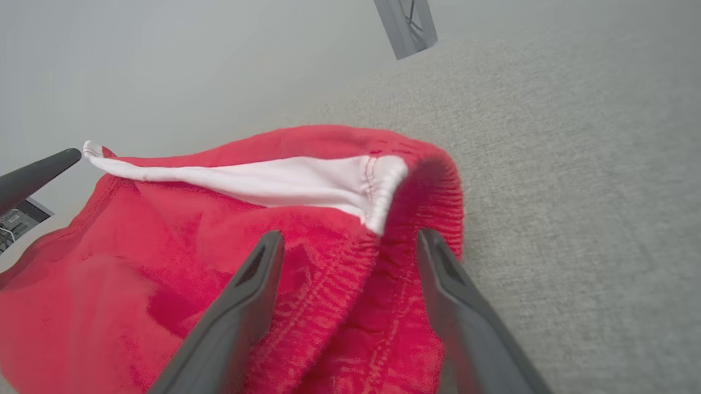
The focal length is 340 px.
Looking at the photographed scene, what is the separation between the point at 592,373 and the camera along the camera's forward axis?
77mm

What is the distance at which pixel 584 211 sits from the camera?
10.6 centimetres

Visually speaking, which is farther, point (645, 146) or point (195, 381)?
point (645, 146)

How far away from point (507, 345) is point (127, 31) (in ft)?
2.262

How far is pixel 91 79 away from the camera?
60.1 centimetres

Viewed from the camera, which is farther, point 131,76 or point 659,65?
point 131,76

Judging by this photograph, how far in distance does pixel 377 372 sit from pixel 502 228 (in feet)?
0.206

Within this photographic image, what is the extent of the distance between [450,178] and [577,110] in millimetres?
72

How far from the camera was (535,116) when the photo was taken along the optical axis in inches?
5.75

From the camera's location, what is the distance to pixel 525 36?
203 millimetres

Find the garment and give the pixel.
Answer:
(149, 265)

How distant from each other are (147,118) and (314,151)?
662 millimetres

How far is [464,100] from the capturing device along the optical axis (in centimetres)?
17.9

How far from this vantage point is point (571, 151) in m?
0.124

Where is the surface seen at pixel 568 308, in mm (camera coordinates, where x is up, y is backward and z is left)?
(-30, -89, -59)

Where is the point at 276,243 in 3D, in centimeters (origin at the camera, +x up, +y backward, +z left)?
(-1.4, -9.6, 2.2)

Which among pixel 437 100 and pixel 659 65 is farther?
pixel 437 100

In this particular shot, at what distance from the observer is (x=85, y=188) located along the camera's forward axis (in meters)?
0.781
